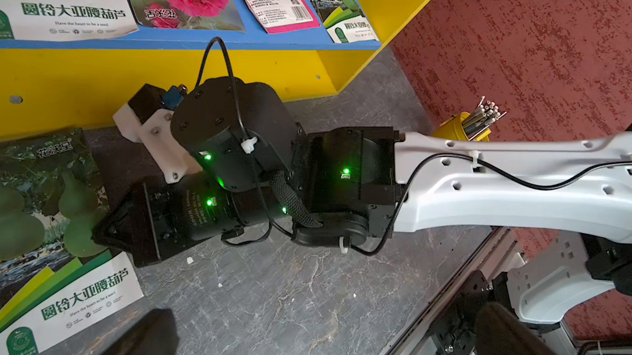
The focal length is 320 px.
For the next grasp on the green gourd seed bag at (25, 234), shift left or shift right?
Left
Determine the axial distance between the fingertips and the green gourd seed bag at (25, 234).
15.9 centimeters
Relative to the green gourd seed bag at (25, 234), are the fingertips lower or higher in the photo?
Lower
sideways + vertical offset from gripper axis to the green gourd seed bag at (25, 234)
Left by 27.4 centimeters, down by 11.2 centimeters
